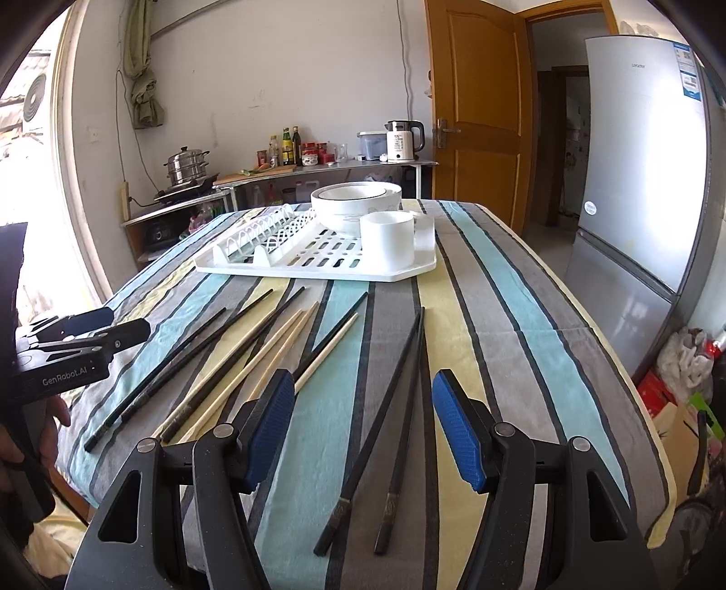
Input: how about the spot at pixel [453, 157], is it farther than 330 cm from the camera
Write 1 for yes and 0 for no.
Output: 0
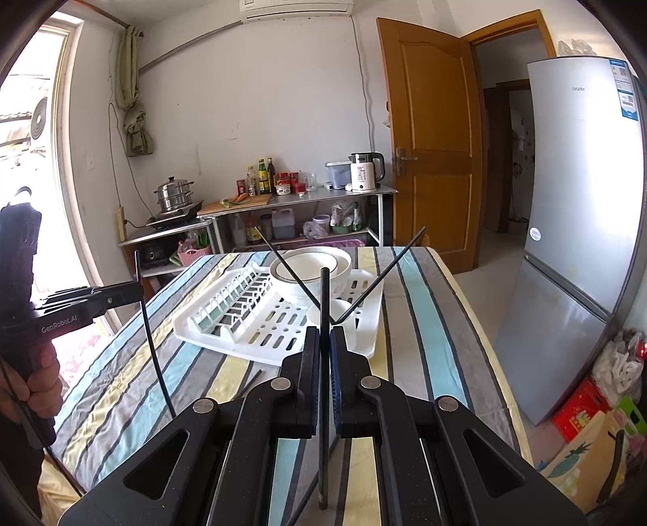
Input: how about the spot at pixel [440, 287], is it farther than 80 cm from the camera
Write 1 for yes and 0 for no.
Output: 0
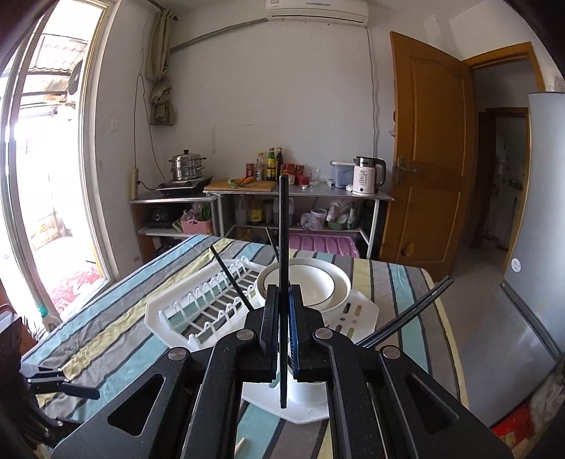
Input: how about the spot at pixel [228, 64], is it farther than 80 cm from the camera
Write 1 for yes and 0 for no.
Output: 1
